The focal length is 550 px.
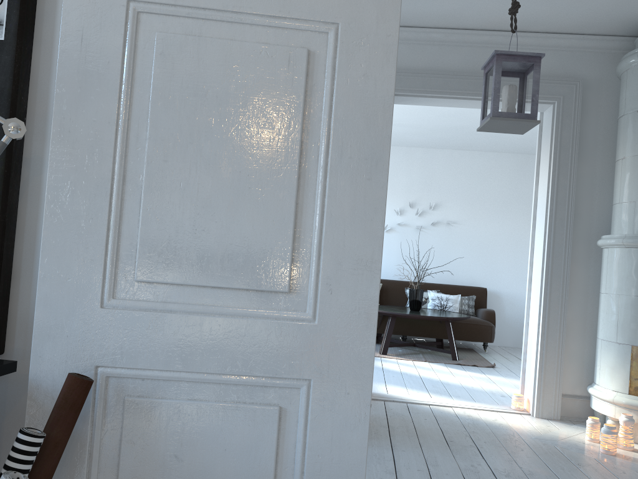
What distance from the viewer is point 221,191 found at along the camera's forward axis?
1.09m

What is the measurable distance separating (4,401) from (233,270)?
0.64 m

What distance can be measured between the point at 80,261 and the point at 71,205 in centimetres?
11

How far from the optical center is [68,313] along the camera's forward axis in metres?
1.07

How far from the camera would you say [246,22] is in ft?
3.63

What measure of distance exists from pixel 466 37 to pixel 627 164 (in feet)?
4.79

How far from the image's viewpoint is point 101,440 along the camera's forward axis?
3.52ft

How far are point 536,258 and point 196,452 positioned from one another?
371 cm

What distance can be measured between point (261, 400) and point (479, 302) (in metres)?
7.08

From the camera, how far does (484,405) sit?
422 centimetres

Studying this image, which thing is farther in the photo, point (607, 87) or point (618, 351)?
point (607, 87)

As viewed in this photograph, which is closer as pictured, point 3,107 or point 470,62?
point 3,107

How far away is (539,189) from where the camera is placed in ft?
14.0

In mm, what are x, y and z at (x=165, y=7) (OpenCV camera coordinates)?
(-303, -479, 1092)

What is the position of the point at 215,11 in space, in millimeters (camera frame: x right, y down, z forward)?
(-205, -474, 1101)

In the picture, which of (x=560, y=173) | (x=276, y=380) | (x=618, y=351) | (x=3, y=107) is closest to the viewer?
(x=276, y=380)

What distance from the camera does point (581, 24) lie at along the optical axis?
388cm

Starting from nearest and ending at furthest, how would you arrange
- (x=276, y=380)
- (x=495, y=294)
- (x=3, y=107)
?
(x=276, y=380) → (x=3, y=107) → (x=495, y=294)

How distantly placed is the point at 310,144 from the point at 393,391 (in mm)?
3733

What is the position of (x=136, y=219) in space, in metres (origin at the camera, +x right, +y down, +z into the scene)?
(-0.36, -0.06, 1.09)

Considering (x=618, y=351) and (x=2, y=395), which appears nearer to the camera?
(x=2, y=395)

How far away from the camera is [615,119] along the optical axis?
410 cm

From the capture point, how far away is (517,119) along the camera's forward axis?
2493 mm
